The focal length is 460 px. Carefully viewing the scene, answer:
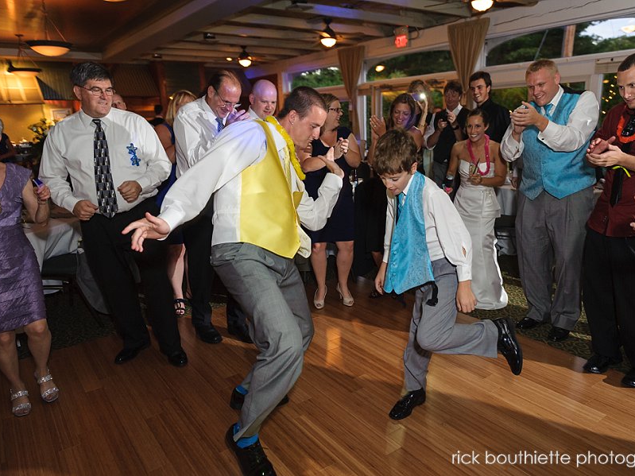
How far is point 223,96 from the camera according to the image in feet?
10.0

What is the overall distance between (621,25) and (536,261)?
4407 mm

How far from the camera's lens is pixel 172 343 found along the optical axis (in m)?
2.95

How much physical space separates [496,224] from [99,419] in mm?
3943

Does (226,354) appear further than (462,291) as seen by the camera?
Yes

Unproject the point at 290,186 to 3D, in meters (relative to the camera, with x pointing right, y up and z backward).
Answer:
(-0.12, 0.23, -2.05)

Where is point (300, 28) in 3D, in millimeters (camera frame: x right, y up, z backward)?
(-292, 3728, -8102)

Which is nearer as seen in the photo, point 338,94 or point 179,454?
point 179,454

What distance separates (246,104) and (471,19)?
7570 mm

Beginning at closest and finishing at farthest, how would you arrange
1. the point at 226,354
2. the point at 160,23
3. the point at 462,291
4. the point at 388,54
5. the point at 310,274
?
the point at 462,291, the point at 226,354, the point at 310,274, the point at 160,23, the point at 388,54

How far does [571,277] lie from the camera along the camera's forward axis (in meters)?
2.95

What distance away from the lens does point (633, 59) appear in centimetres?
217

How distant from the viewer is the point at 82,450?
2186mm

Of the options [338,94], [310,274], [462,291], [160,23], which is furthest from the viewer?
[338,94]

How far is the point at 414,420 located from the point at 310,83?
36.5 feet

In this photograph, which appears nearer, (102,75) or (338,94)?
(102,75)

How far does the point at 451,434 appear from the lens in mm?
2146

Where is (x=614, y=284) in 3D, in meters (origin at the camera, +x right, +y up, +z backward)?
(1.65, -0.26, -2.46)

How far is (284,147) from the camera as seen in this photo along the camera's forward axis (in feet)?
6.61

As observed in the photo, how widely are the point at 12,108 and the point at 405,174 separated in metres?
12.3

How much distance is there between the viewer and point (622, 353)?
2.84 meters

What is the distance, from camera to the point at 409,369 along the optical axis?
2305mm

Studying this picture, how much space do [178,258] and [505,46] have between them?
622cm
